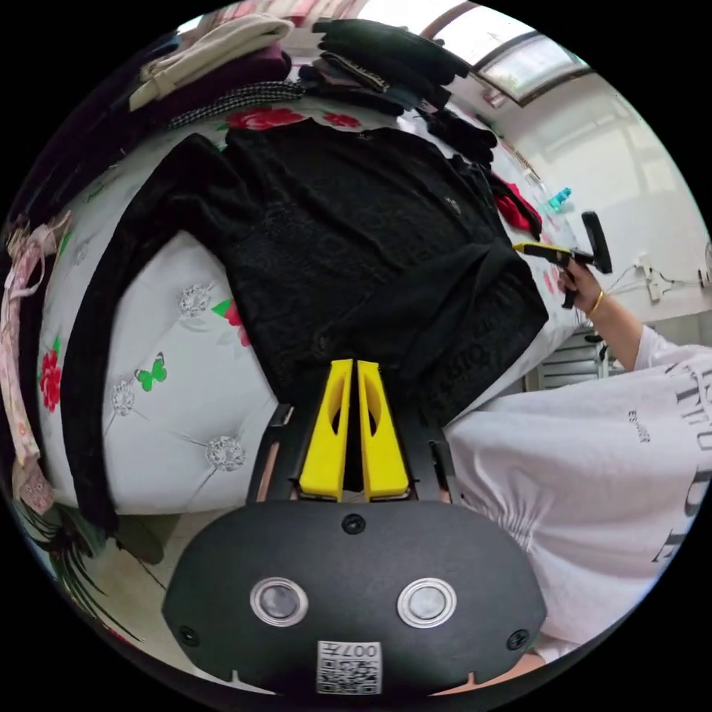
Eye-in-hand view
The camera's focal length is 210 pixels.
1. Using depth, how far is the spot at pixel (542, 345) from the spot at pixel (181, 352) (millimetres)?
609 millimetres
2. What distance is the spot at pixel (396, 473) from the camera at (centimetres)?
6.4 centimetres
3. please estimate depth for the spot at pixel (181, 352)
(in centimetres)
14.3 centimetres
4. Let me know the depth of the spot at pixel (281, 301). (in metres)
0.176 metres
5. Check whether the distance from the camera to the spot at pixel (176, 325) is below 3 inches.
no
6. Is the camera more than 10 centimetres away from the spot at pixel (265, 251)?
yes
